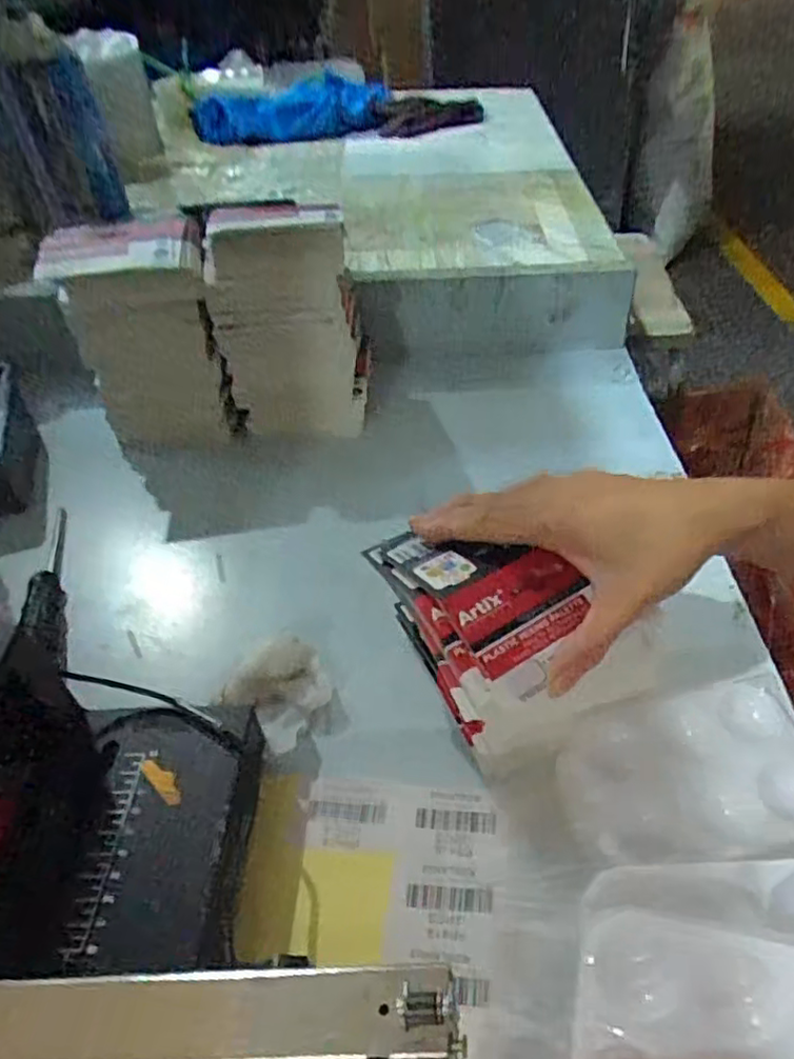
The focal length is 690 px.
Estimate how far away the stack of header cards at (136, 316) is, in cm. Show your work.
Edges: (113, 223), (160, 448)
Real size ≈ 19.1 cm
Size in pixels = √((160 - 113)² + (448 - 223)²) = 230 px
Distance from the camera = focal length × real size / size in pixels = 690 × 19.1 / 230 = 57.3 cm
